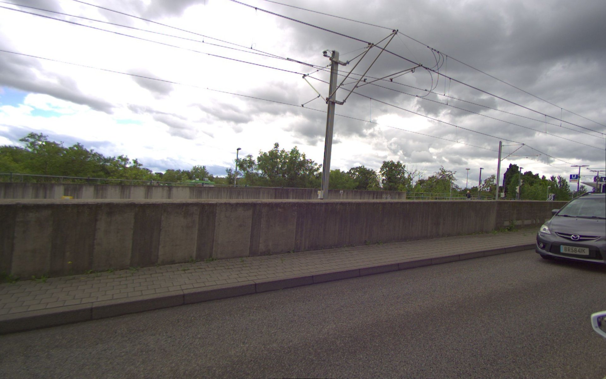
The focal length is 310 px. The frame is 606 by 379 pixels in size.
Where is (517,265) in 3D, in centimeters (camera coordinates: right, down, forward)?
(446, 149, 653)

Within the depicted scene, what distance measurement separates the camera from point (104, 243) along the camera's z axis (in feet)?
15.5

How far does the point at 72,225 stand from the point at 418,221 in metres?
7.82

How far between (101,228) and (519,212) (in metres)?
13.5

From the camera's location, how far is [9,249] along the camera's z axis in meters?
4.12

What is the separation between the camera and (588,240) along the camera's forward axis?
6.89 m

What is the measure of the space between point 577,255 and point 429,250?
393 centimetres

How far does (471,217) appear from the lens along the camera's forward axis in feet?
33.2

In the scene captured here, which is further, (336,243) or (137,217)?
(336,243)

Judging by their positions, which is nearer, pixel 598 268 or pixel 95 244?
pixel 95 244

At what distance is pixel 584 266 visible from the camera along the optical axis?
6.56m

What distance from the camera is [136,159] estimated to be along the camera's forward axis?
1447 inches

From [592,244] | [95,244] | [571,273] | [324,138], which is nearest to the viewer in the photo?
[95,244]

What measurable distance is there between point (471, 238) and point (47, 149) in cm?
3638

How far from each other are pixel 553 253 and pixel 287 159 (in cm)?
2233

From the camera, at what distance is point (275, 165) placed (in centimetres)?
2858

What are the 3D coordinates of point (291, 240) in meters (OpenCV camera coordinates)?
(-0.29, 0.97, 6.50)

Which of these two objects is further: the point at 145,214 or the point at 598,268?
the point at 598,268

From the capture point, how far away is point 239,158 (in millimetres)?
28193

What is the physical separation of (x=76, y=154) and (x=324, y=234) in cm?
3490

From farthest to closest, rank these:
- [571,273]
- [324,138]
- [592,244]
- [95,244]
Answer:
[324,138], [592,244], [571,273], [95,244]

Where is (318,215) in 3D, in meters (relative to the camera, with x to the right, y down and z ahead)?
(0.30, 0.51, 6.85)

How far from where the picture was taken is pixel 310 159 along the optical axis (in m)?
31.5
